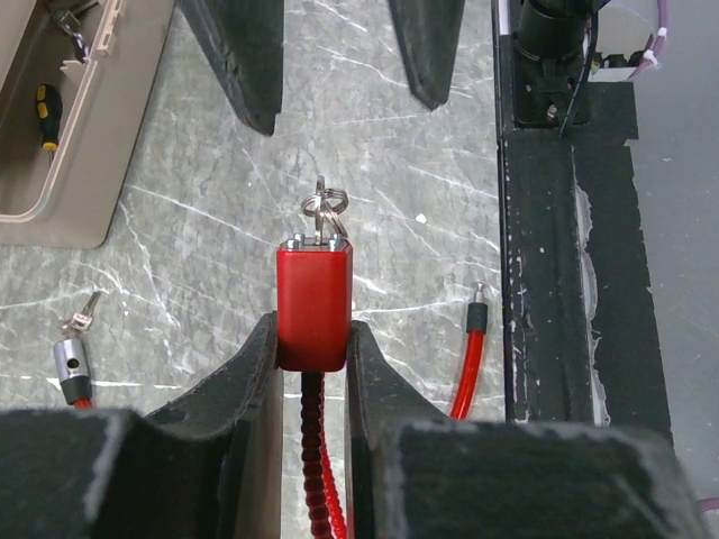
Q: 37 in — is the surface at column 524, row 54 closer than that to the camera? Format: JSON
A: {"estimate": true}
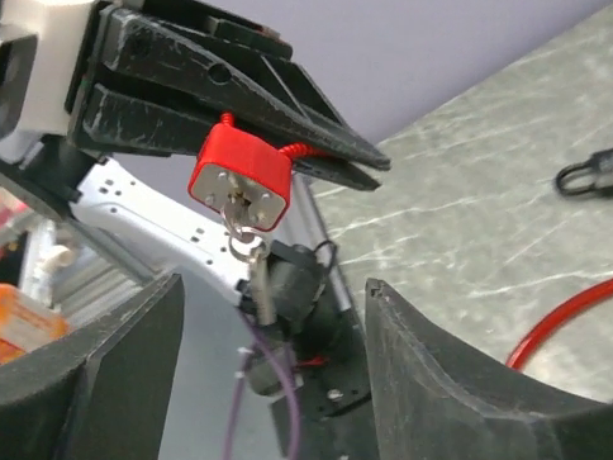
Q: 10 in — is the surface at column 291, row 442 closer than that to the camera? Format: JSON
A: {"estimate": false}
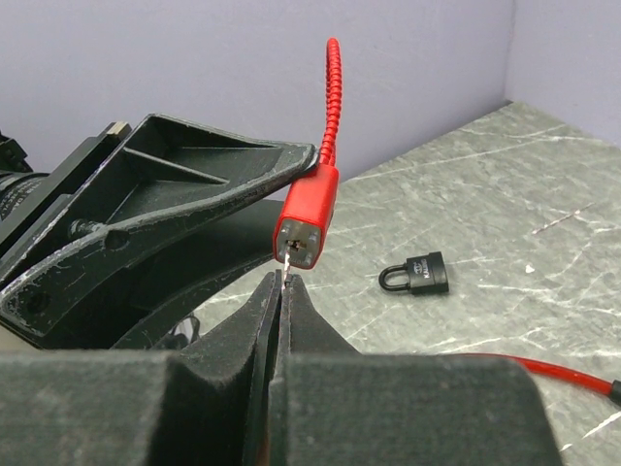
Q: 4 in — is the surface at column 29, row 263 closer than that to the camera? Format: JSON
A: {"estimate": false}
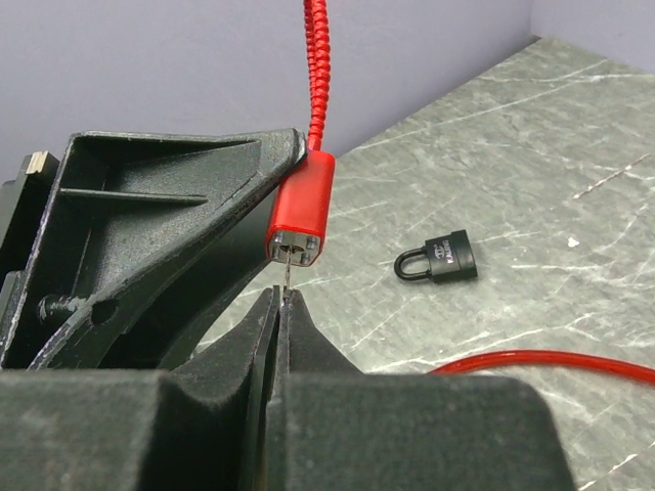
Q: 60 in — is the surface at column 453, row 29 closer than that to the camera? Format: JSON
A: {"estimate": true}
